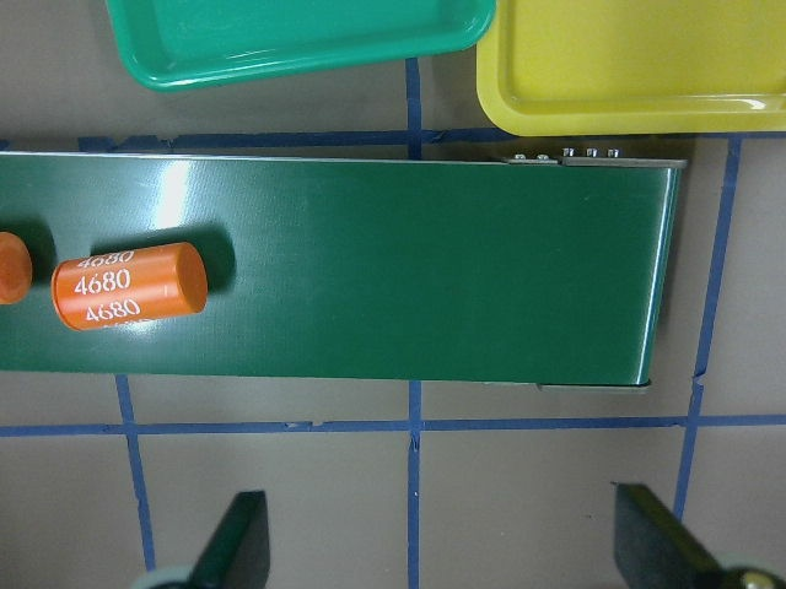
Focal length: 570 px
The in-plane displacement between the gripper axis and the orange cylinder at (149, 282) amounts to 16.4 cm to the left and 4.3 cm up.
Moving straight along its axis, the tool tip reaches the level of the orange cylinder at (149, 282) after 19.7 cm.
